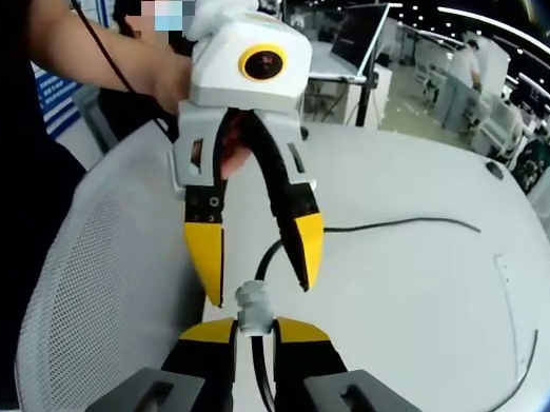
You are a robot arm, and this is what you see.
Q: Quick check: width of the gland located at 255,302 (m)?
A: ~0.018 meters
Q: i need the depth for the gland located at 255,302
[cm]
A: ~11.3 centimeters
